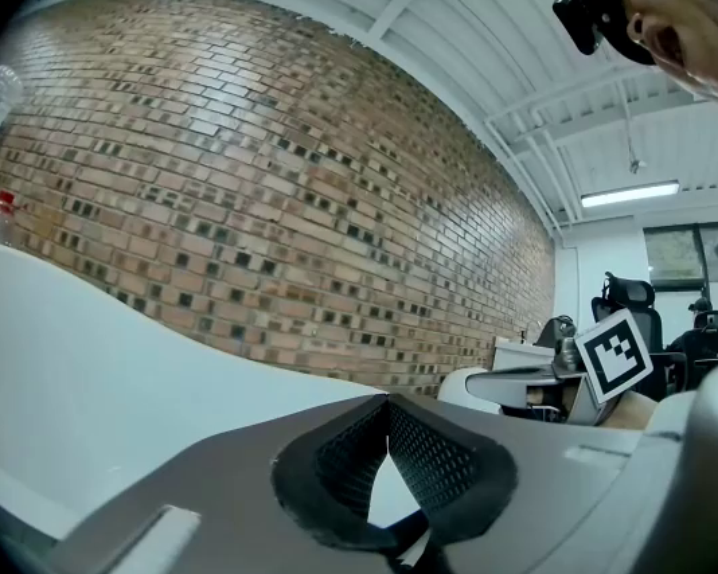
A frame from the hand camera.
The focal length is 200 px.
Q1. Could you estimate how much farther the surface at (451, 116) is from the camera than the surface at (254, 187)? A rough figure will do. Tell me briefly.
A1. That's about 52 centimeters.

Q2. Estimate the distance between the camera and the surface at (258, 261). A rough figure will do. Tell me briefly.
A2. Maybe 66 centimeters.

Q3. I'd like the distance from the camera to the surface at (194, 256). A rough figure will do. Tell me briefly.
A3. The depth is 57 centimeters.

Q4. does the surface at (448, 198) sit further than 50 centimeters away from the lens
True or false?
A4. true

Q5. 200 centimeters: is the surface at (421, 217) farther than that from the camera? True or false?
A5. false

